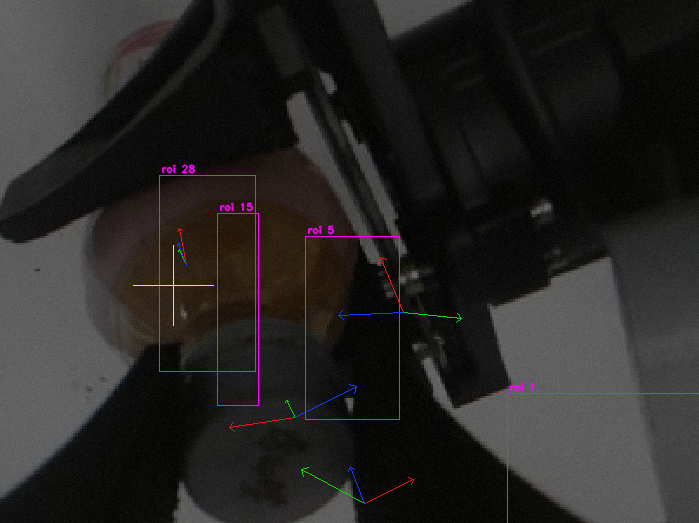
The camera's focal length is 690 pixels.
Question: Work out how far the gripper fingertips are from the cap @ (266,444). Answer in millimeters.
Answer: about 18 mm

